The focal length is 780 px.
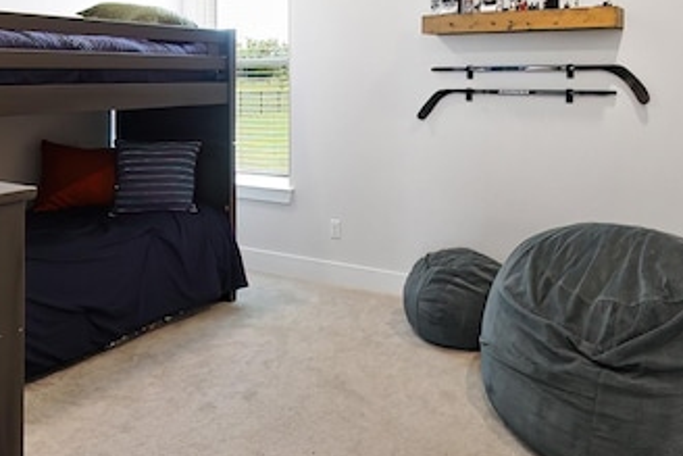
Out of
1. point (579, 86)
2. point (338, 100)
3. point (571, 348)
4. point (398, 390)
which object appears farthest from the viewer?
point (338, 100)

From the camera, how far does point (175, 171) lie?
4.00 meters

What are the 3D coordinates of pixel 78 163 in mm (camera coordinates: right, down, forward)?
(-1331, -330, 4048)

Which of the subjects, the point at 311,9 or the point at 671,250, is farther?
the point at 311,9

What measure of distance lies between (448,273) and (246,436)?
1282mm

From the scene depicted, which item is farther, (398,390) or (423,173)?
(423,173)

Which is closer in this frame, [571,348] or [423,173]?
[571,348]

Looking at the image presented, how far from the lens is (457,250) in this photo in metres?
3.72

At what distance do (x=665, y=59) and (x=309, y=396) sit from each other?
2.09m

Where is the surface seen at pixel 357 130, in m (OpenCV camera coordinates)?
(0.09, -0.55, 4.31)

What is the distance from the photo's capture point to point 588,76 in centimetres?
351

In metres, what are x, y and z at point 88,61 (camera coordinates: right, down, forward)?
(-1.05, -0.70, 3.32)

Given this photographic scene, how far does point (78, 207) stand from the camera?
4.01 m

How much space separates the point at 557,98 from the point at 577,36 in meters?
0.30

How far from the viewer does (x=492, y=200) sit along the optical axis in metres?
3.88

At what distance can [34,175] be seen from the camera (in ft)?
13.9

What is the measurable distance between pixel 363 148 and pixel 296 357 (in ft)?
4.64

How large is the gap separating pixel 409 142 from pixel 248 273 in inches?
52.8

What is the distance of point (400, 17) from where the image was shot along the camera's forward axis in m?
4.07

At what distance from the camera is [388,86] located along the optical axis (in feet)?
13.7

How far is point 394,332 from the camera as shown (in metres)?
3.65

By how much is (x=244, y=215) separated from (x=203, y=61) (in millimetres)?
1184

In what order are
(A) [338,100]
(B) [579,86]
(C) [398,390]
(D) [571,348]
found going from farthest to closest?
(A) [338,100] → (B) [579,86] → (C) [398,390] → (D) [571,348]
